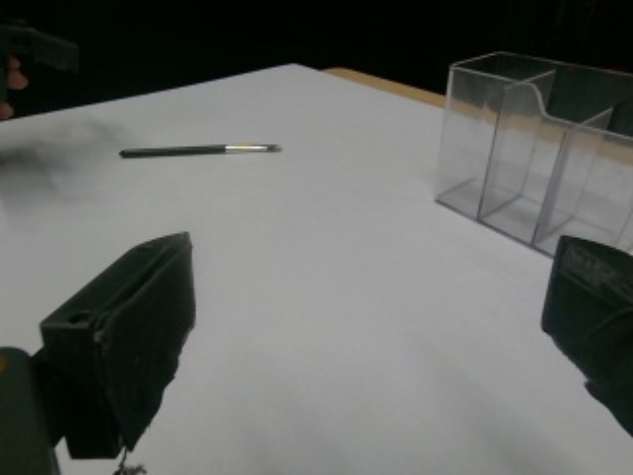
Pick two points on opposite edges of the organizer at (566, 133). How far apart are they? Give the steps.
Actual size: about 12.2 cm
Edges: (550, 254), (582, 67)
Size in pixels = sqrt((582 - 550)^2 + (254 - 67)^2) = 190 px
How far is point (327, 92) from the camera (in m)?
0.578
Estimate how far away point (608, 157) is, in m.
0.224
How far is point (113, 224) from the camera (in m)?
0.318
